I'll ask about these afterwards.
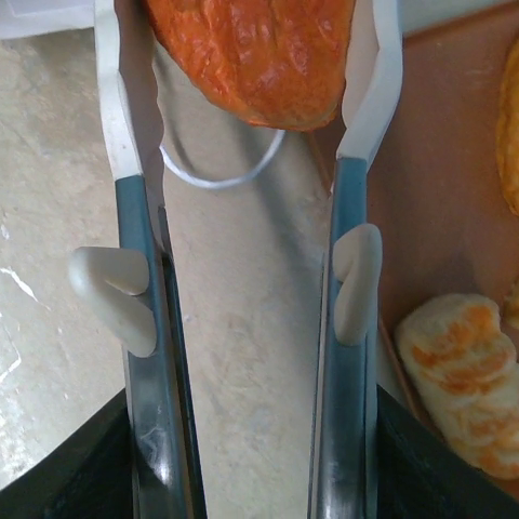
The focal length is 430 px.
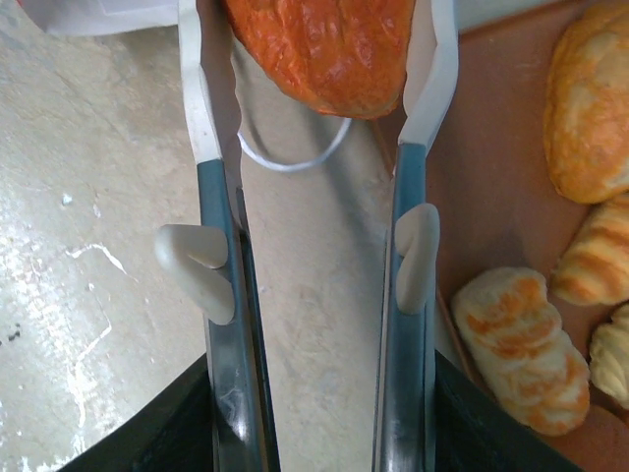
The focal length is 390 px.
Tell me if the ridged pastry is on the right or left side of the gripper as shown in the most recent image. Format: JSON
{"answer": "right"}
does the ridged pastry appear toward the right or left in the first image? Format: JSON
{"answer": "right"}
